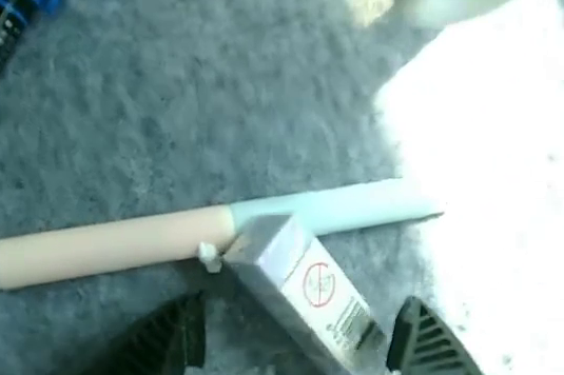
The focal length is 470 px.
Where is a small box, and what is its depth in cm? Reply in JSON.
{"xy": [276, 257], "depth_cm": 11.1}
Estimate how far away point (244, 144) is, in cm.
13.6
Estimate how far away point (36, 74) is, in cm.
12.5
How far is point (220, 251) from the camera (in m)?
0.12
